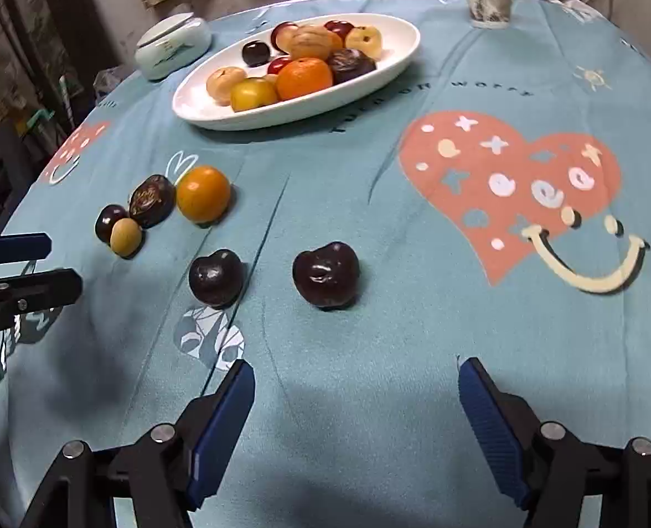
Question: Is the teal cloth at (474, 330) more in the foreground than the orange fruit at (203, 193)?
Answer: Yes.

Question: what depth is the dark round passion fruit at (151, 200) at
Answer in mm. No need to be exact.
Answer: I'd estimate 231 mm.

Question: What depth does the camera see the lidded ceramic bowl at (172, 45) at? Answer in mm. No need to be exact.
Answer: Roughly 415 mm.

Question: whats closer to the camera the small tan fruit at (125, 237) or the surface at (621, 196)
Answer: The surface at (621, 196) is nearer the lens.

Question: what is distance of the surface at (242, 348) to the camera
Answer in mm. No need to be exact.
Answer: 166 mm.

Question: What's the distance from my viewpoint to the surface at (494, 155)? Answer in mm. No need to be exact.
Answer: I'd estimate 192 mm.

